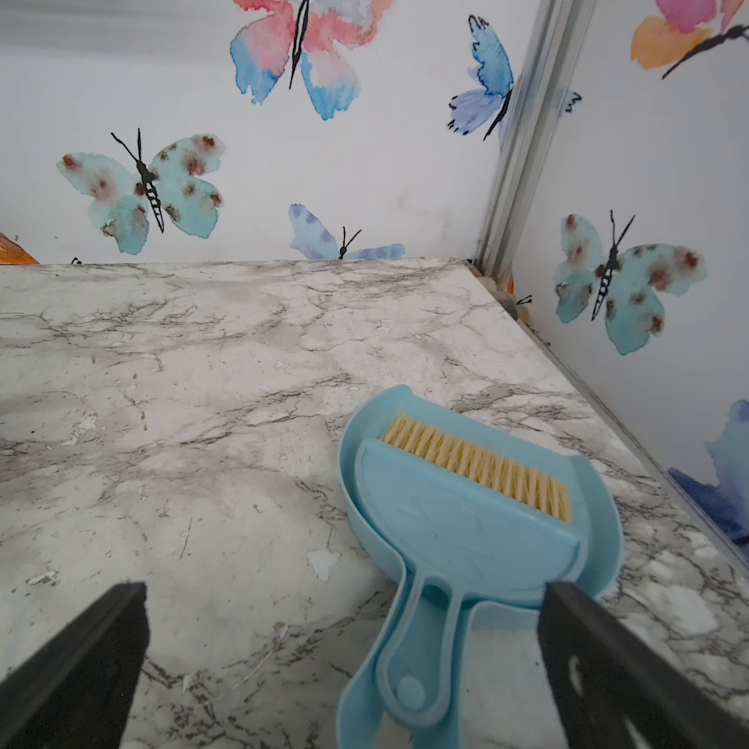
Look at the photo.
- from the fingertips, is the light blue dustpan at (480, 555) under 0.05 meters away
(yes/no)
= no
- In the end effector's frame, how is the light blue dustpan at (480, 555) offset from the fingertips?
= 0.066 meters to the right, 0.065 meters down, 0.073 meters forward
